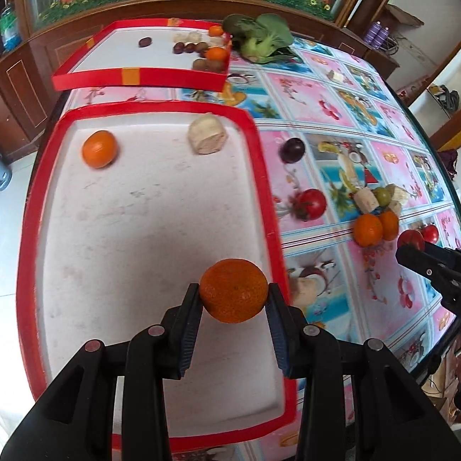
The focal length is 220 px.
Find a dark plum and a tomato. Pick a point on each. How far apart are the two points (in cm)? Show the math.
Dark plum: pixel (292, 150), depth ≈ 21.6 cm
Tomato: pixel (311, 203), depth ≈ 19.2 cm
Gap in the image plane ≈ 6.2 cm
Depth gap = 21.6 - 19.2 = 2.4 cm
Distance = √(gap in the image plane² + depth gap²) = √(6.2² + 2.4²) = 6.6 cm
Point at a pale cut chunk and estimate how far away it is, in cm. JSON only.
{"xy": [207, 134], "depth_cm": 17.9}
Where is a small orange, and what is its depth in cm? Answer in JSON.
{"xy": [99, 149], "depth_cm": 15.1}
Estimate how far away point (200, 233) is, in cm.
17.9
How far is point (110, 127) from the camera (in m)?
0.191
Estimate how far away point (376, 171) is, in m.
0.270
